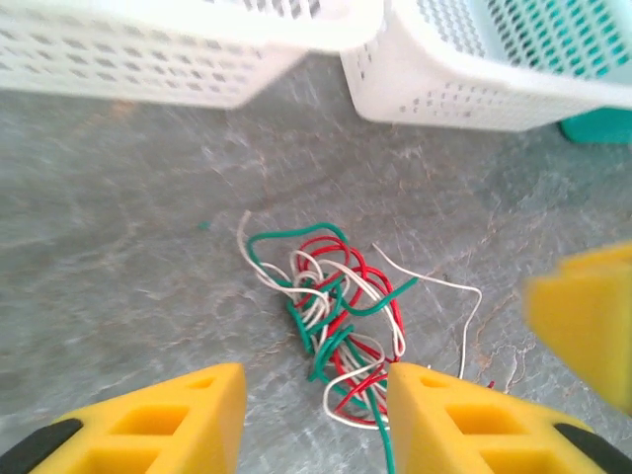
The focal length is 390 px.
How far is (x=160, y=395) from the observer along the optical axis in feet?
0.241

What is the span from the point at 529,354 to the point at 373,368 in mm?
154

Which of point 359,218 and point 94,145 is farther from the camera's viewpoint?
point 359,218

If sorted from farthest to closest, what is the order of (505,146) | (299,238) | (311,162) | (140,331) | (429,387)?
(505,146) → (311,162) → (299,238) → (140,331) → (429,387)

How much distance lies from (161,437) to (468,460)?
0.046 meters

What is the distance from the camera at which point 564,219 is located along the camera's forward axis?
0.366 metres

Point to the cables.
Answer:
(331,316)

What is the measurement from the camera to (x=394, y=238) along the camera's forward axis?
0.895 feet

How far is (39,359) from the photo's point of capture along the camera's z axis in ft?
0.555

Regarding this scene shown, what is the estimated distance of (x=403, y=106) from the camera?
260 mm

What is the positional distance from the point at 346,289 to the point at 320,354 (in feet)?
0.144

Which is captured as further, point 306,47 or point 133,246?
point 133,246

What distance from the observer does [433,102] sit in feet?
0.830

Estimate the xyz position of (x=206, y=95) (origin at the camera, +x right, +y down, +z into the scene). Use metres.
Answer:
(-0.059, -0.080, 0.218)

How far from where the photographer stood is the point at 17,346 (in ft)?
0.550

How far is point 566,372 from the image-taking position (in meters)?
0.303

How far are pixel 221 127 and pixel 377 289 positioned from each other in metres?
0.142

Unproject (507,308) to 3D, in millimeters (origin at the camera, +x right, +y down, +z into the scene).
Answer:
(151, 55, 298)
